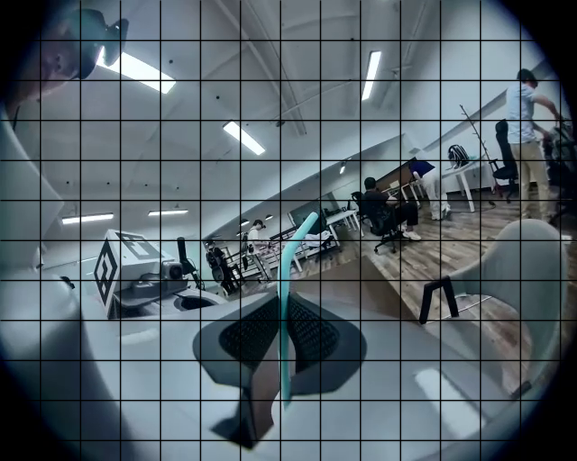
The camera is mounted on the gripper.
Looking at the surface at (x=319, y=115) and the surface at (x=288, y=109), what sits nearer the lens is the surface at (x=288, y=109).
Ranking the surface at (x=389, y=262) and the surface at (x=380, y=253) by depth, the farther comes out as the surface at (x=380, y=253).
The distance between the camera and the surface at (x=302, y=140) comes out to 3.46 metres.
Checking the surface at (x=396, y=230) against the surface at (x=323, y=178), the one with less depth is the surface at (x=396, y=230).
